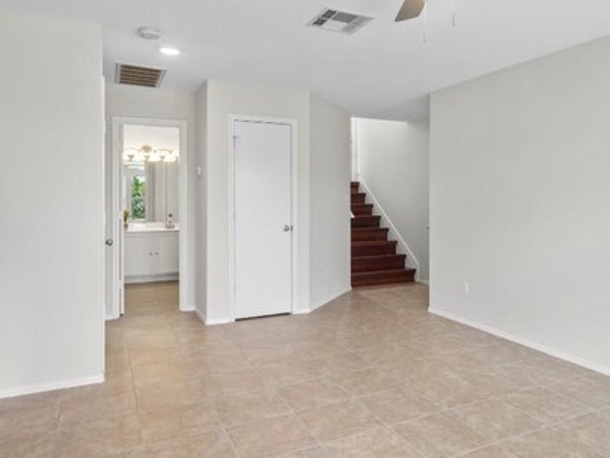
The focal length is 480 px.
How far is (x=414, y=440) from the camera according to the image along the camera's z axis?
2.54 m

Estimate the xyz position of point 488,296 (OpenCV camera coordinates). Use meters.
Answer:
(1.79, 0.65, 4.56)

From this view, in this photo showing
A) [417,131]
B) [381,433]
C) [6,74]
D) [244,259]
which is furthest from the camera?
[417,131]

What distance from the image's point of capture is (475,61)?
4.09 m

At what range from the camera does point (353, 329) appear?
4.80 metres

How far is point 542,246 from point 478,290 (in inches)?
36.8

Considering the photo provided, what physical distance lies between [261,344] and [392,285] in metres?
3.28

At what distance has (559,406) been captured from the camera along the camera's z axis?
9.51 ft

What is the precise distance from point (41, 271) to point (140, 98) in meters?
2.78

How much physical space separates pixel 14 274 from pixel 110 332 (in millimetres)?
1769

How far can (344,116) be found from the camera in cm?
639

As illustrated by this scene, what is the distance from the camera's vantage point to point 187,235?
567cm

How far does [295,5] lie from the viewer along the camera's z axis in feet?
10.1

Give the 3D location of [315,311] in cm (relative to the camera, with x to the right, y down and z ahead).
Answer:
(14, 95, 557)

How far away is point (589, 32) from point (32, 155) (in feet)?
12.9

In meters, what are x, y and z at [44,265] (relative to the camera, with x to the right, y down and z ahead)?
(-1.72, 0.25, 3.38)

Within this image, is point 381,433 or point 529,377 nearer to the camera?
point 381,433

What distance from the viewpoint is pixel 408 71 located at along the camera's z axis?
449 cm

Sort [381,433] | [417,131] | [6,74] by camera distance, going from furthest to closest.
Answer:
1. [417,131]
2. [6,74]
3. [381,433]

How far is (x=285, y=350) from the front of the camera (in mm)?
4175

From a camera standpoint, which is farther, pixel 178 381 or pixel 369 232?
pixel 369 232

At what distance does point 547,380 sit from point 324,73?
3.29 m

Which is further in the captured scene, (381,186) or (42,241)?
(381,186)
